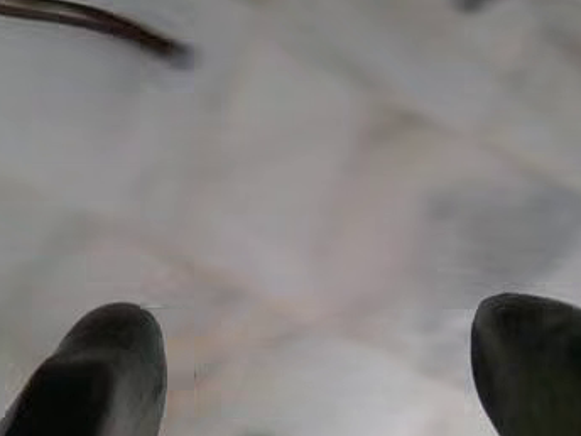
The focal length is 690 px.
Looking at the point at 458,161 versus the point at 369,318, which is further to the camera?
the point at 458,161

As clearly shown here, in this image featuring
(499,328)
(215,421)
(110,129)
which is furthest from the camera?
(110,129)

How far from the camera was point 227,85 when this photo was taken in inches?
31.78

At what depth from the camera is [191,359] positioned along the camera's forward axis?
0.68 meters

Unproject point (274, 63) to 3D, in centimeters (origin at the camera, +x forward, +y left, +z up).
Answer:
(82.1, 2.0, 18.0)

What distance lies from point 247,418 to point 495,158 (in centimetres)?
41.8

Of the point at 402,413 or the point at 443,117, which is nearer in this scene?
the point at 402,413

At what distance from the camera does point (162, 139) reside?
780 mm

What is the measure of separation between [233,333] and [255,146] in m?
0.22

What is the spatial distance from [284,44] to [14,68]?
0.32 metres

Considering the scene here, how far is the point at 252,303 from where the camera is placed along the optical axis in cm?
70.6

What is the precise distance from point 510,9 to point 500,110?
135 mm

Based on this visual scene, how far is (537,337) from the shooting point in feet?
0.28

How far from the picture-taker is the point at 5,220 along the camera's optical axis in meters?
0.75

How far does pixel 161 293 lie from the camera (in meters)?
0.70

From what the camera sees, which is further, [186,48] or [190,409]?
[186,48]

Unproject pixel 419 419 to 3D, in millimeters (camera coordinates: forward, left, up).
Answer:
(676, -130, -203)

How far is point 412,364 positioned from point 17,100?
53.5 cm

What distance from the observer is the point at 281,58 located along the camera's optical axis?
82.3 cm

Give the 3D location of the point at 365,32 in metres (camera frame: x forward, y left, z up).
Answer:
(0.843, -0.089, 0.219)

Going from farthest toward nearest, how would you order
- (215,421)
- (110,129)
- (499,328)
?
(110,129) > (215,421) > (499,328)

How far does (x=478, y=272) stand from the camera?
2.505ft

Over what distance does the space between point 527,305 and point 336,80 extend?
74.8 centimetres
